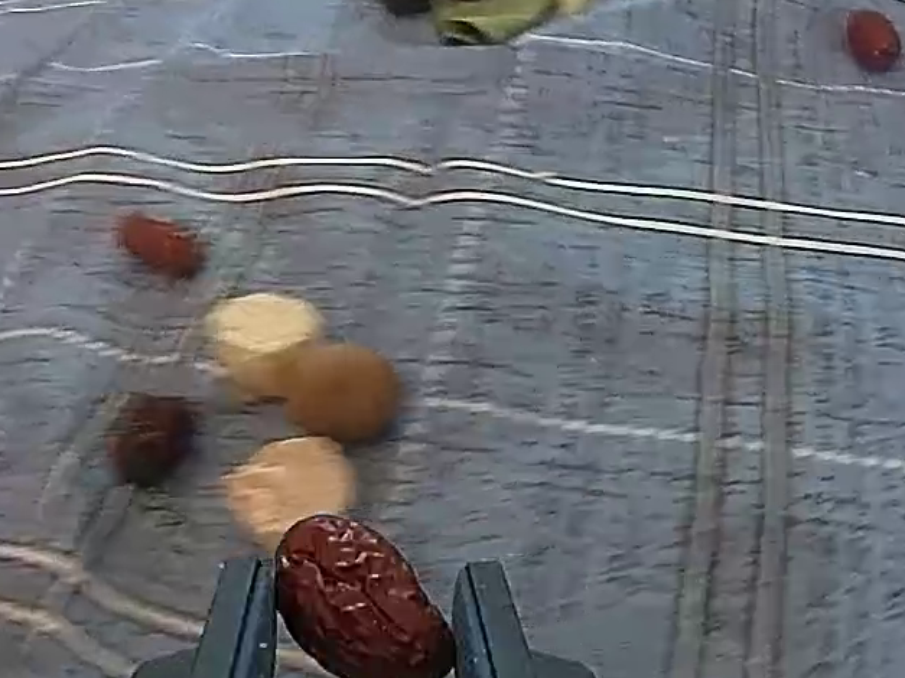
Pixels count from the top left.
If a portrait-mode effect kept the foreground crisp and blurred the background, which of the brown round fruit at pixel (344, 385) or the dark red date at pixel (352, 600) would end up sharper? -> the dark red date
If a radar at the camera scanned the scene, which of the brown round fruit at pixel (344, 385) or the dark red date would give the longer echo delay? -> the brown round fruit
